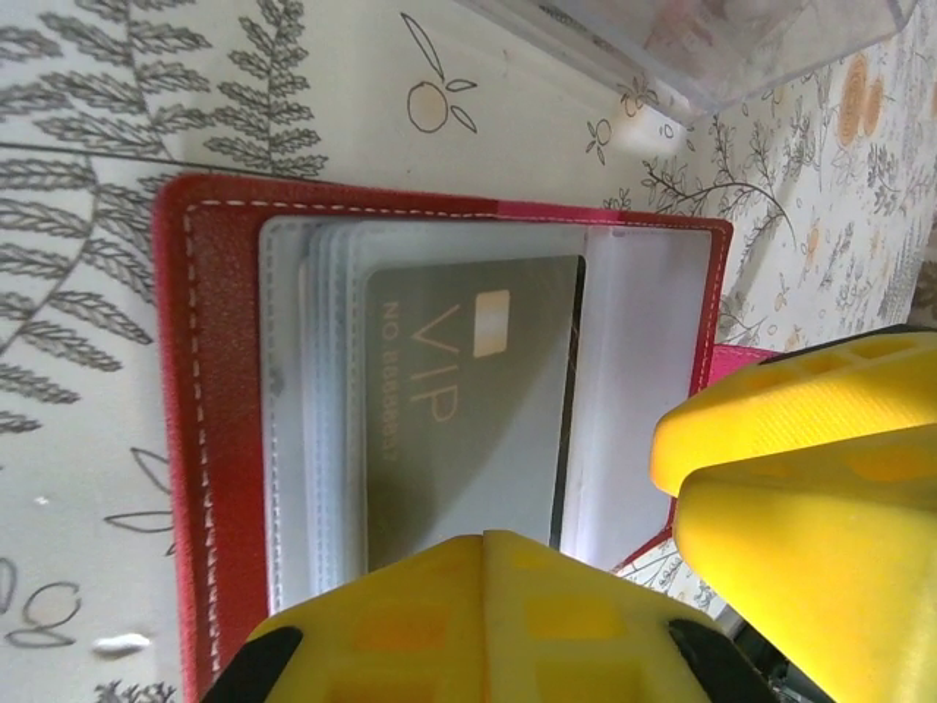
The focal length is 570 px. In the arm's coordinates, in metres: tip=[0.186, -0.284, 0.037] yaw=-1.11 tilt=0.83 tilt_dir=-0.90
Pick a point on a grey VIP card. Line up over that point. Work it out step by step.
Grey VIP card: at (470, 343)
Where the gripper would land: (442, 536)
Error right in the image ~ 0.007 m
Error up in the image ~ 0.034 m
Image right, in the arm's axes = (cos(yaw), sin(yaw)) = (cos(-1.11), sin(-1.11)) = (0.445, -0.896)
Image up, in the arm's axes = (-sin(yaw), cos(yaw)) = (0.896, 0.445)
Move = error right * image right + error up * image up = 0.007 * (0.445, -0.896) + 0.034 * (0.896, 0.445) = (0.034, 0.009) m
Goal = tip + move = (0.186, -0.284) + (0.034, 0.009) = (0.220, -0.275) m
Distance to move = sqrt(0.034**2 + 0.009**2) = 0.035 m
Already lined up (within 0.02 m)? 0.035 >= 0.02, so no
